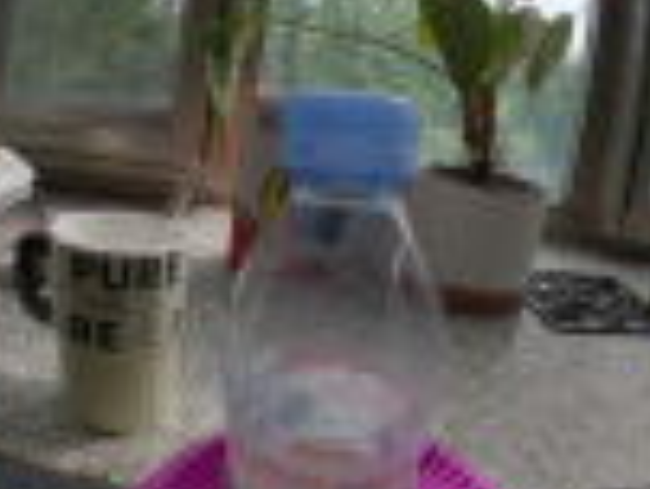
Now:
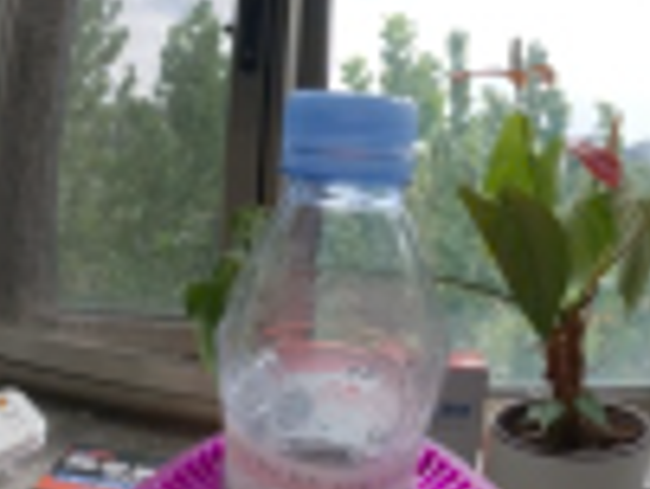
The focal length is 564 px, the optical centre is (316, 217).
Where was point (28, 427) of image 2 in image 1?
[19, 177]
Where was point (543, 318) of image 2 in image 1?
[465, 86]
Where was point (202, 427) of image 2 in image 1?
[153, 196]
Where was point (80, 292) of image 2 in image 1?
[42, 77]
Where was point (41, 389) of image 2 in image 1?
out of view
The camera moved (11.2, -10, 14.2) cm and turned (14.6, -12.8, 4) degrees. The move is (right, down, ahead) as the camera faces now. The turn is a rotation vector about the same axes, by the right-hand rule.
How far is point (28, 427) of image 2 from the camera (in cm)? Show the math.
Same point in image 1: (19, 177)
Lens distortion: too large to triangulate
Estimated depth ≈ 55.5 cm
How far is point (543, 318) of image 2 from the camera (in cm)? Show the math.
Same point in image 1: (465, 86)
Lens distortion: too large to triangulate
Estimated depth ≈ 44.8 cm
